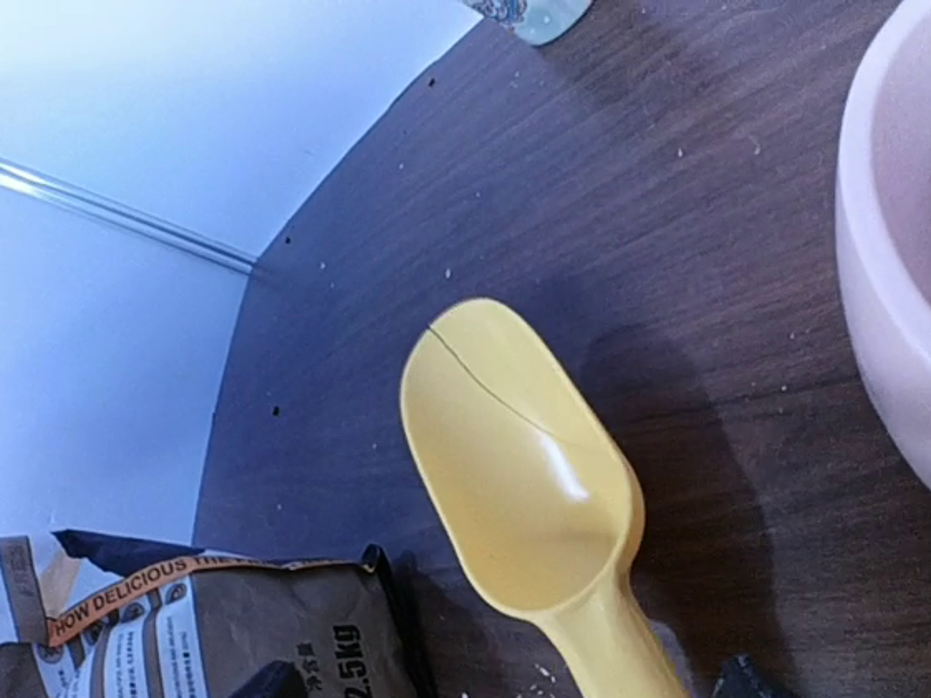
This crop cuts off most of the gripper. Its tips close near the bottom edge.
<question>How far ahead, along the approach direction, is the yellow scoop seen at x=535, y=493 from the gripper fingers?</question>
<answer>Approx. 9.0 centimeters.</answer>
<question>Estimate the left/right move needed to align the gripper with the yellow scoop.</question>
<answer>1.0 centimeters to the right.</answer>
